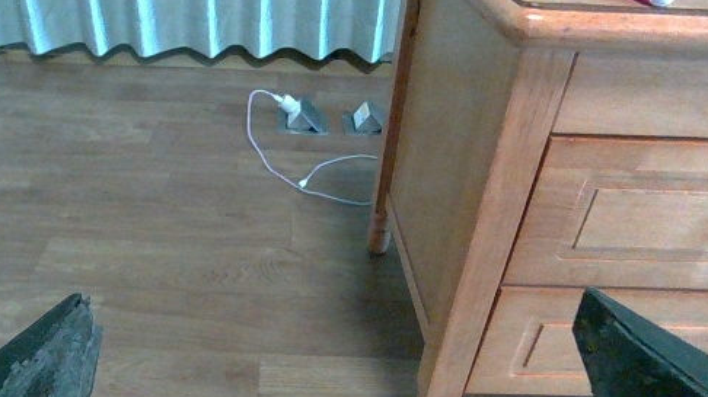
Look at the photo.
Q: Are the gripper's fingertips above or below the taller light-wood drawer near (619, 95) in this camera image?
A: In the camera image, the gripper's fingertips are below the taller light-wood drawer near (619, 95).
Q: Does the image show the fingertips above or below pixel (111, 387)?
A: The fingertips appear above pixel (111, 387) in the image.
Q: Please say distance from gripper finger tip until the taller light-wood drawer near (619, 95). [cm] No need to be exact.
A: The taller light-wood drawer near (619, 95) is 41 cm away.
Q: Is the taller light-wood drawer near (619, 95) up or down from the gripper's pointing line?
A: In gripper coordinates, pointing straight at the taller light-wood drawer near (619, 95) requires the gripper to move down.
